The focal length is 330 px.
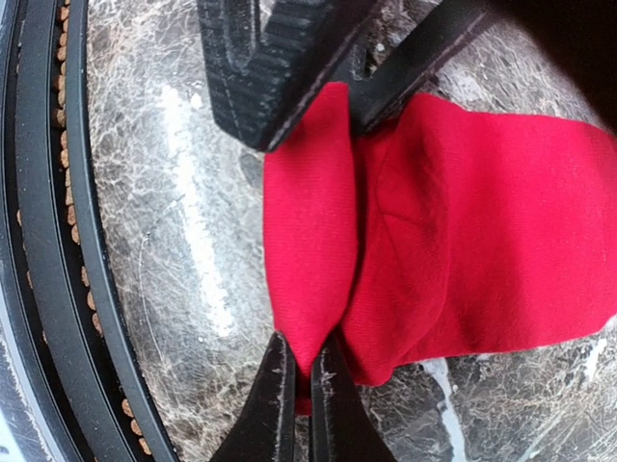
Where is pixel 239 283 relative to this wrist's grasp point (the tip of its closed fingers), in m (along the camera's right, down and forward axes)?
(-0.019, -0.015, 0.015)

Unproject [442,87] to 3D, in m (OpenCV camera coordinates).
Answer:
(0.048, -0.049, 0.097)

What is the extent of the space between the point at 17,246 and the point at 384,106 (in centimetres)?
14.1

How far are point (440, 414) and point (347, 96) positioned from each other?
4.14 inches

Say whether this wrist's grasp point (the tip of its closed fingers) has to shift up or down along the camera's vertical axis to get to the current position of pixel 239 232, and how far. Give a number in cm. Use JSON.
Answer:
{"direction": "up", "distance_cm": 3.0}

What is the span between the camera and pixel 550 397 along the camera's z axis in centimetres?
9.3

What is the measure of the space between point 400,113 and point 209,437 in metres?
0.12

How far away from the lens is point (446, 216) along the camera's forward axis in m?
0.08

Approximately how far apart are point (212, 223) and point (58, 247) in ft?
0.20

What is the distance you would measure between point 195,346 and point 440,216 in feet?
0.27

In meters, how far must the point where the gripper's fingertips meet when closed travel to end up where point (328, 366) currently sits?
0.02

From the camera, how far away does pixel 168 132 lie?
9.7 centimetres

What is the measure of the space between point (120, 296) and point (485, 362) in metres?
0.12

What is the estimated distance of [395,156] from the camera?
3.43 inches

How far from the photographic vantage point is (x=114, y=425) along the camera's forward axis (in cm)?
9.5

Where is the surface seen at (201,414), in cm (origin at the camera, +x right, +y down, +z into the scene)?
(-3.2, 6.1, 9.5)

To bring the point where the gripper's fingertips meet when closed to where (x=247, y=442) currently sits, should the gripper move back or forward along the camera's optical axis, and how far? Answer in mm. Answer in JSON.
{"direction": "back", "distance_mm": 38}

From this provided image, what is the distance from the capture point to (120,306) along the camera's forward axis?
0.316 ft

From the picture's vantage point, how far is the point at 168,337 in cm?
9.6

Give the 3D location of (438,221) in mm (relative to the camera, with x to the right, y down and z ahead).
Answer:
(38, -3, 84)

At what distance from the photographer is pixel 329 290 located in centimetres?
7.6

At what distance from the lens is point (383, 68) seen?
0.254 ft
